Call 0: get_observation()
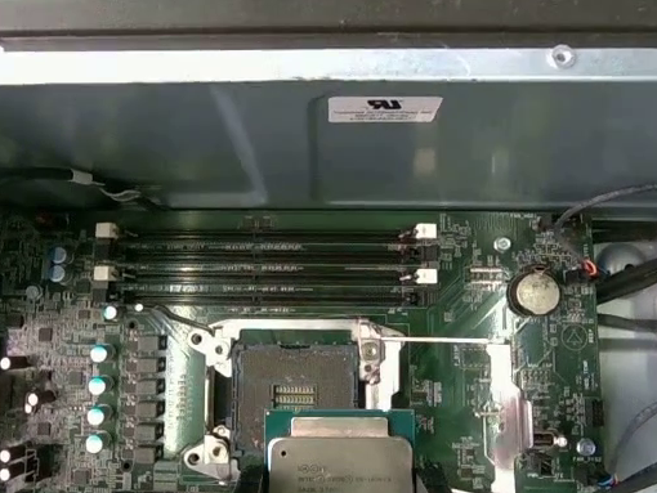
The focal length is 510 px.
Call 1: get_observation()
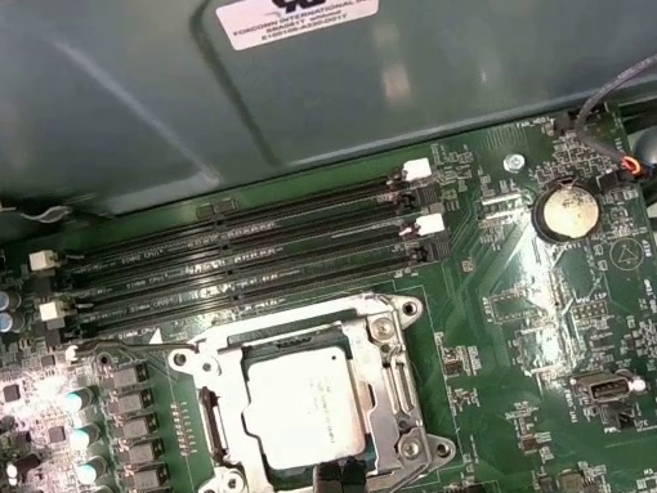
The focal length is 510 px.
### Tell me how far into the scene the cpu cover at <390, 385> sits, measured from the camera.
The cpu cover at <390, 385> lies at roughly 7.6 in from the camera.

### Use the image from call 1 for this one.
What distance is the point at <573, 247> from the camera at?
The estimated depth of the point at <573, 247> from the camera is 7.9 in.

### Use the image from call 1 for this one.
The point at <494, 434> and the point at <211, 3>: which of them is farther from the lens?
From the camera's viewpoint, the farther of the point at <494, 434> and the point at <211, 3> is the point at <494, 434>.

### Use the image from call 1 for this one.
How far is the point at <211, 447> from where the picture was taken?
The z-distance from the camera to the point at <211, 447> is 7.5 in.

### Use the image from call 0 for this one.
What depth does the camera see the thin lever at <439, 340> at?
The camera is separated from the thin lever at <439, 340> by 9.5 in.

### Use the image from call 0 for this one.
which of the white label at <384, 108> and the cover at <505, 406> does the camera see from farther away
Comparing the cover at <505, 406> and the white label at <384, 108>, the more distant object is the cover.

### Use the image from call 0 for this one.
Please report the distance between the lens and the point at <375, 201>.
The distance between the camera and the point at <375, 201> comes out to 9.6 in.

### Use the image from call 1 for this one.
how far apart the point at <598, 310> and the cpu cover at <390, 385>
The cpu cover at <390, 385> lies at a distance from the point at <598, 310> of about 3.3 in.

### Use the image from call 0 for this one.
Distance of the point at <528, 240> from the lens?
The z-distance from the camera to the point at <528, 240> is 9.9 in.

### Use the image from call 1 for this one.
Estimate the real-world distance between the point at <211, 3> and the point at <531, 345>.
In the real scene, the point at <211, 3> and the point at <531, 345> are separated by 6.6 in, point to point.

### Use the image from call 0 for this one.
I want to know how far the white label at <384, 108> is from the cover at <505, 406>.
Taking depth into account, the white label at <384, 108> and the cover at <505, 406> are 4.7 in apart.

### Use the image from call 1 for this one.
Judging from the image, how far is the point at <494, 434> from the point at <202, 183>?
The vector from the point at <494, 434> to the point at <202, 183> has a length of 5.9 in.

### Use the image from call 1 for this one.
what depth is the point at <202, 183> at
Along the camera's viewing axis, the point at <202, 183> is 7.9 in out.

